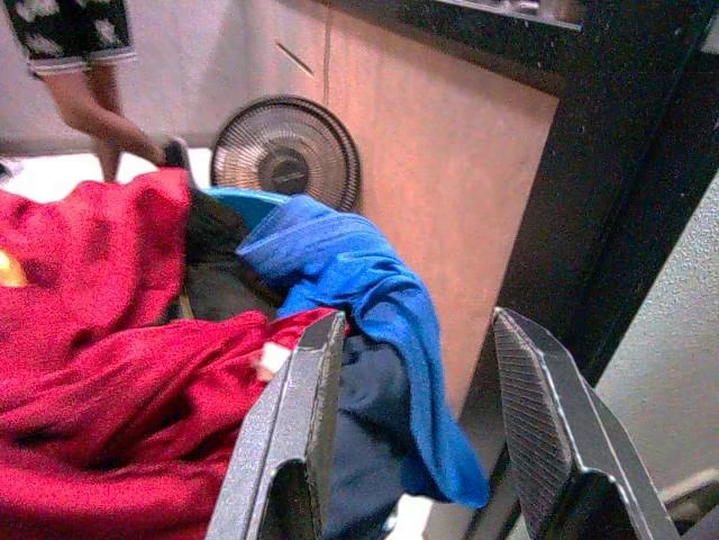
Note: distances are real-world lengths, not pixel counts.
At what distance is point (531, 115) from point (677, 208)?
0.229 meters

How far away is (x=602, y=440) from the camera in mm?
70

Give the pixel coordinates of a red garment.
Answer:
(101,338)

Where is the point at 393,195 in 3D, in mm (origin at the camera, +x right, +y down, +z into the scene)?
(51, -134, 839)

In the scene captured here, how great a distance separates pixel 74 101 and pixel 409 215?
971 mm

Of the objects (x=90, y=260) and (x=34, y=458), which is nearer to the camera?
(x=34, y=458)

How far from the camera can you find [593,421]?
2.88 inches

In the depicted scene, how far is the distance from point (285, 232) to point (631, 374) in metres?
0.323

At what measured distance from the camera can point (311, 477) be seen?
7.0cm

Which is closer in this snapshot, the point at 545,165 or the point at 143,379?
the point at 143,379

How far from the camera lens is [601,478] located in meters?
0.066

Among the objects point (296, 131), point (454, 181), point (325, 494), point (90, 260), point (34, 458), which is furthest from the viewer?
point (296, 131)

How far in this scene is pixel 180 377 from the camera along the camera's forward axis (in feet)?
0.760

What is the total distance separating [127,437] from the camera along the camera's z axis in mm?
211

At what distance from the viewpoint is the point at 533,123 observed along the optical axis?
49.7 cm

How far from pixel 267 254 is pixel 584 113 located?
273mm

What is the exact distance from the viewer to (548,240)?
41.0cm

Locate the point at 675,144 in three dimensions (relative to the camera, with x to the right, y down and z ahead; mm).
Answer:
(200, -80, 296)
